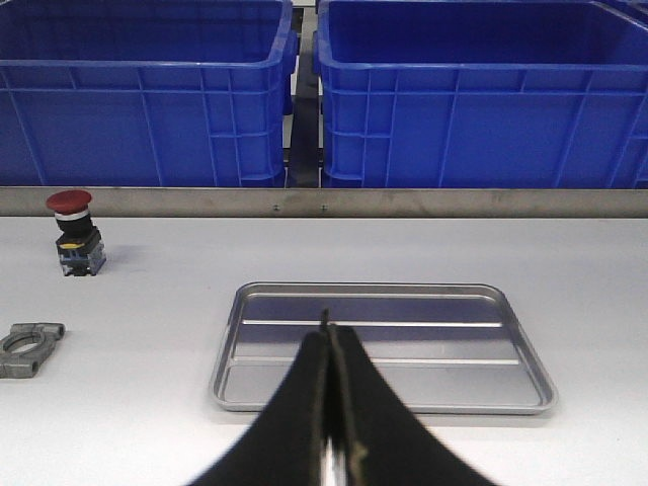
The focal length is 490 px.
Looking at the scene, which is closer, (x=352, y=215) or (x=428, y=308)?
(x=428, y=308)

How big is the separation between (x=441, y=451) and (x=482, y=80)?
48.5 centimetres

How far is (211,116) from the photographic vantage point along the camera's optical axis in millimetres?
526

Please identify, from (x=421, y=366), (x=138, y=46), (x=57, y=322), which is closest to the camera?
(x=421, y=366)

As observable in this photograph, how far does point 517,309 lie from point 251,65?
339mm

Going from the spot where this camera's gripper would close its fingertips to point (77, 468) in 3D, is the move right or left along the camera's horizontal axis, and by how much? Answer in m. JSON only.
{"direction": "left", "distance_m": 0.144}

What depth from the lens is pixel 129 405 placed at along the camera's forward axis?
33.2 centimetres

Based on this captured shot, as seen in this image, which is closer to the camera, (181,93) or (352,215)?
(181,93)

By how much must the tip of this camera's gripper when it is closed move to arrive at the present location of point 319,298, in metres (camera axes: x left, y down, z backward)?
(0.008, 0.027, -0.322)

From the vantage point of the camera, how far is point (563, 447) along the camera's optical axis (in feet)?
1.010

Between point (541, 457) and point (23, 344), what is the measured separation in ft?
1.226

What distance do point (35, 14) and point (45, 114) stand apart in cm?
29.9

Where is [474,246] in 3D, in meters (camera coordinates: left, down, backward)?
(-0.154, 0.015, -0.522)

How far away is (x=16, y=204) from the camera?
1.913 ft

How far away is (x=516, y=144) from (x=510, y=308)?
0.670ft

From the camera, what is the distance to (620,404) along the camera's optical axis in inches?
13.36

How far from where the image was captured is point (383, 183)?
57.1cm

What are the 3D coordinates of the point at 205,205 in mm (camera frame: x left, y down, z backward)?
(143, -32, -580)

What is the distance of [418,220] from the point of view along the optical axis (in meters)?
0.575

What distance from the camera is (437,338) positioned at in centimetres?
39.4

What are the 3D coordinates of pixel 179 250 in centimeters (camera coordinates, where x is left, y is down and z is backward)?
(15.3, 1.9, -51.4)

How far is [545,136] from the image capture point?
530 millimetres

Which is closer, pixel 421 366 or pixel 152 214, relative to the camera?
pixel 421 366

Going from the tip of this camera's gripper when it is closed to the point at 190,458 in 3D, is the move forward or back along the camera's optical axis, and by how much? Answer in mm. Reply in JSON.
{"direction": "forward", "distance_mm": 178}

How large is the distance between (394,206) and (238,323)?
0.823 ft

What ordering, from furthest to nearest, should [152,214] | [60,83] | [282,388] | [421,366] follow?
[152,214]
[60,83]
[421,366]
[282,388]

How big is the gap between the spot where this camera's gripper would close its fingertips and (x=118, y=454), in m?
0.240
